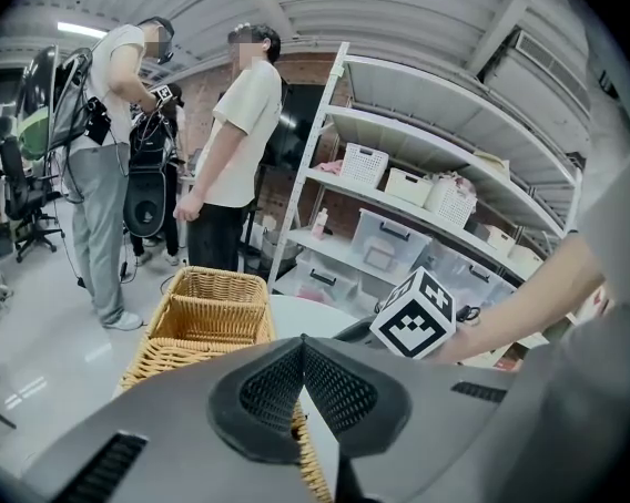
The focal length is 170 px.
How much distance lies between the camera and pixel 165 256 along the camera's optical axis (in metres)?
1.247

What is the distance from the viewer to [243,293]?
9.96 inches

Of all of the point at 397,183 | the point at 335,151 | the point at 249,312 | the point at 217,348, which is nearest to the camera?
the point at 217,348

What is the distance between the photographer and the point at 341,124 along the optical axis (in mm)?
995

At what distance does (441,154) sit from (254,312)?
1.253 metres

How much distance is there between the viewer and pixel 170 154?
82.3cm

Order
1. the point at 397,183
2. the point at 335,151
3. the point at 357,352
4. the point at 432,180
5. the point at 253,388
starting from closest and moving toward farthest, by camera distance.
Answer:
the point at 253,388 < the point at 357,352 < the point at 397,183 < the point at 432,180 < the point at 335,151

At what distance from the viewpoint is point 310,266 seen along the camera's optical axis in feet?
3.591

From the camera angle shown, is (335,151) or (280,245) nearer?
(280,245)

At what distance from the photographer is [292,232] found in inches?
45.78

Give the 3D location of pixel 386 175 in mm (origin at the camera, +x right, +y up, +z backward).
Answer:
(651, 691, -1397)

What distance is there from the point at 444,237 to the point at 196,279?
1.782m

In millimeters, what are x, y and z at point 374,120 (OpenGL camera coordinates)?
(345, 750, -797)

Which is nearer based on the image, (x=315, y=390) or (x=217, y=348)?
(x=315, y=390)

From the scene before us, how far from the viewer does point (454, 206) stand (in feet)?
2.750

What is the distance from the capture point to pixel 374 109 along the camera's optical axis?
123.6cm

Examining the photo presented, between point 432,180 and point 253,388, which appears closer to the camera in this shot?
point 253,388

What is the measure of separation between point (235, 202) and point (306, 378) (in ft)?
2.222

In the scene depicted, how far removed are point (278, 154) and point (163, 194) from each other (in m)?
0.914

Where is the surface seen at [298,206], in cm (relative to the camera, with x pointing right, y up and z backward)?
(-16.4, 46.8, -169.7)

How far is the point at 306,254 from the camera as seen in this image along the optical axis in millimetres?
1259

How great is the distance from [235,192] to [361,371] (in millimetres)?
703

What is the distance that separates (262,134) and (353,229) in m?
1.198
